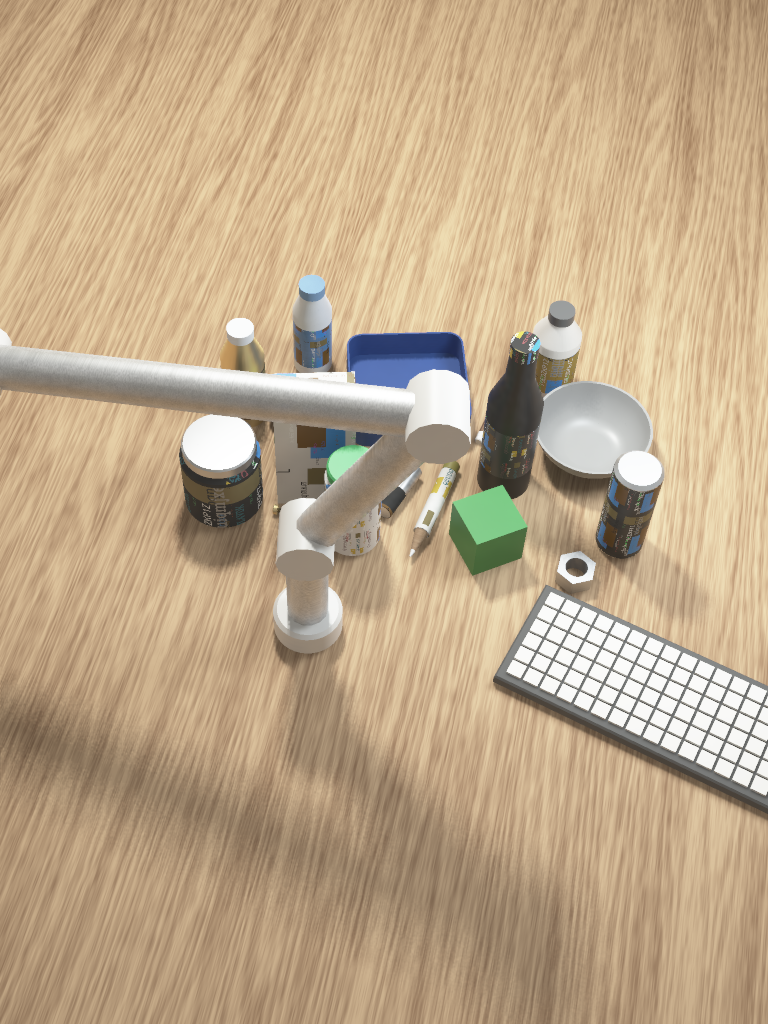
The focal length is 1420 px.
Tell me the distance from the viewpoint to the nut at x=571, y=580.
1.52 m
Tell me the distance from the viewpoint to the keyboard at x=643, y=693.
1.45 m
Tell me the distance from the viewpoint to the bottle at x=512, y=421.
1.50 m
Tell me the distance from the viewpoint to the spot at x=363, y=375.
1.71 m
